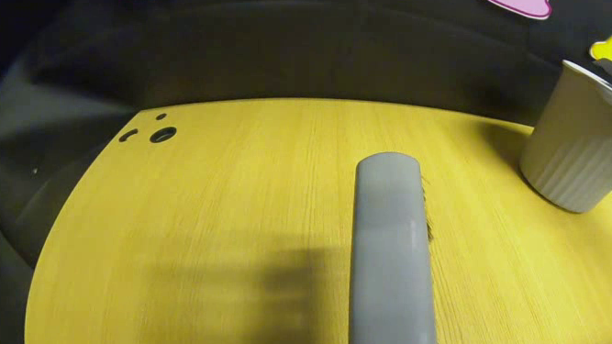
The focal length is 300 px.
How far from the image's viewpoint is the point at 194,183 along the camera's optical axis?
1.367ft

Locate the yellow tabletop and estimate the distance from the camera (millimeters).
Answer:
(194, 267), 301 millimeters

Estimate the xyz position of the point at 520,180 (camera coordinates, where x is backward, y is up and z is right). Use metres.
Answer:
(-0.416, 0.002, 0.369)

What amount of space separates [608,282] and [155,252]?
0.64 metres

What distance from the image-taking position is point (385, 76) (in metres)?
0.55

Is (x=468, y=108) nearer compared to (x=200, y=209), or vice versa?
(x=200, y=209)

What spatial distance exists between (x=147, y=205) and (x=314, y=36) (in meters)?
0.40

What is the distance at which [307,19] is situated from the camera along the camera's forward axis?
0.45 meters

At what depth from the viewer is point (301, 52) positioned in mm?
517

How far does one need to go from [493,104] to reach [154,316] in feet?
2.42

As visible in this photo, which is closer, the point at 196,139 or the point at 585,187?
the point at 585,187

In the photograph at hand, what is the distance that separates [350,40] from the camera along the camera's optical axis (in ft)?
1.60

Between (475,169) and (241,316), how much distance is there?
16.98 inches

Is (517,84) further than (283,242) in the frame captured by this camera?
Yes

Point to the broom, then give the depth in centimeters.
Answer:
(391, 267), 10.9 centimeters

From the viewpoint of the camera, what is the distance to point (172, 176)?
0.43m

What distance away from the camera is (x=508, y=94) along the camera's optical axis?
521mm

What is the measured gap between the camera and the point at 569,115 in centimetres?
30.4

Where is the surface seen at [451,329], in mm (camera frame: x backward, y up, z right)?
(-221, -174, 137)
